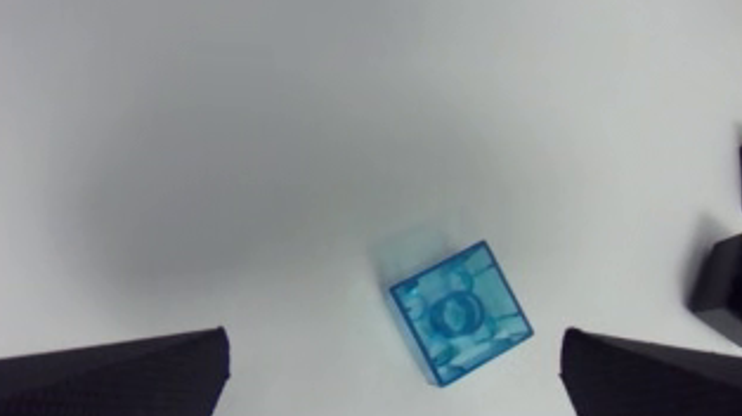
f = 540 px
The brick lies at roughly 6 in from the camera.
